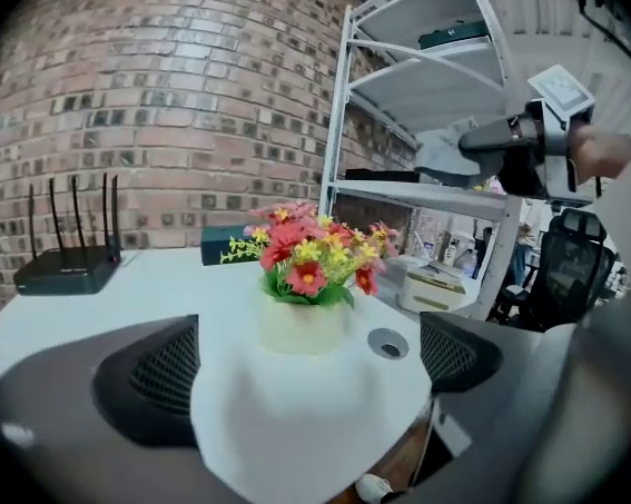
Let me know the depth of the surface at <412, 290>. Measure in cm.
Around 50 cm
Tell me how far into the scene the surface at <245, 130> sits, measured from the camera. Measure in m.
Around 0.43 m
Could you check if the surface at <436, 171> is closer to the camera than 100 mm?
No
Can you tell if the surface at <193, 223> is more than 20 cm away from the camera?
Yes
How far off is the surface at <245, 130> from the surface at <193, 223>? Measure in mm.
Around 332 mm
